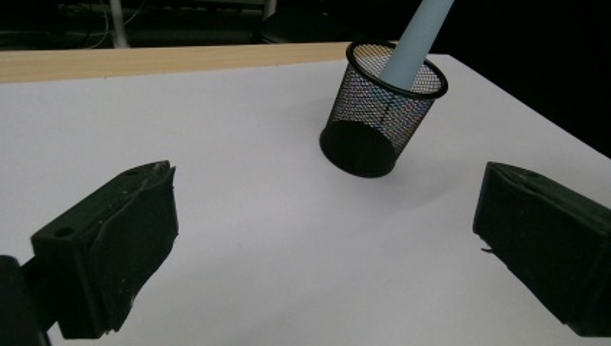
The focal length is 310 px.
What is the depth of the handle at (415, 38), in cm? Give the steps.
Real size ~ 2.3 cm
Endpoints: (404, 33), (430, 47)
Apparent size = sqrt((430 - 404)**2 + (47 - 33)**2) = 30 px
Depth = focal length * real size / apparent size = 310 * 2.3 / 30 = 23.8 cm
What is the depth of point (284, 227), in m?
0.244
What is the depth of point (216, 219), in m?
0.234
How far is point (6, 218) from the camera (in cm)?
19.7
